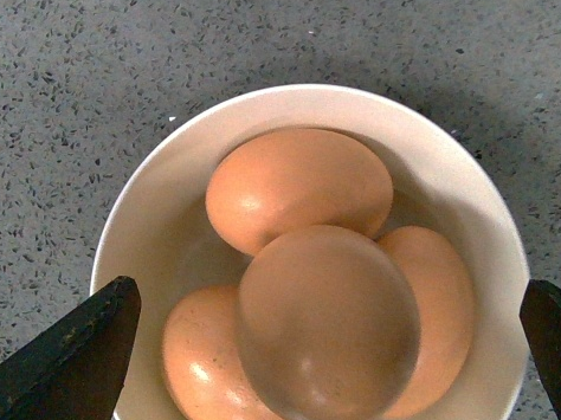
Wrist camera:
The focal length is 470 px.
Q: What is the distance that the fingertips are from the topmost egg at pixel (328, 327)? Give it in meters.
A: 0.008m
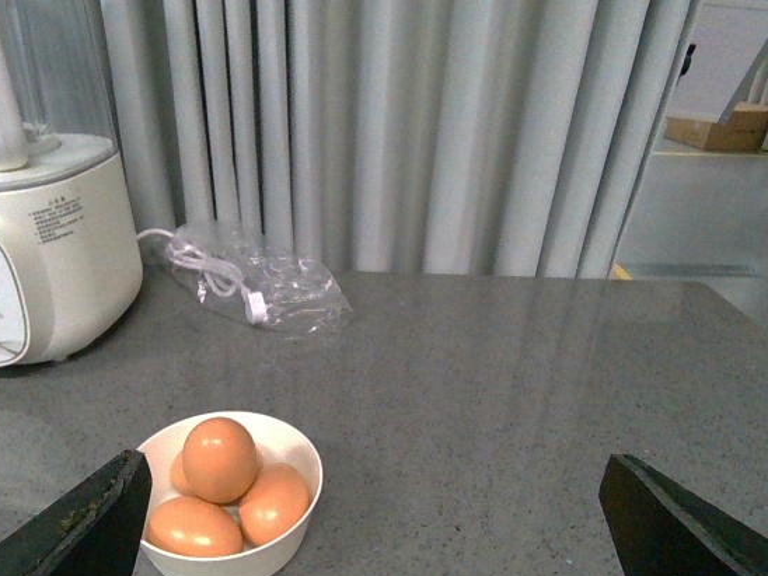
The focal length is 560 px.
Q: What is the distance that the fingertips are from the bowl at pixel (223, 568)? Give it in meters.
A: 0.216m
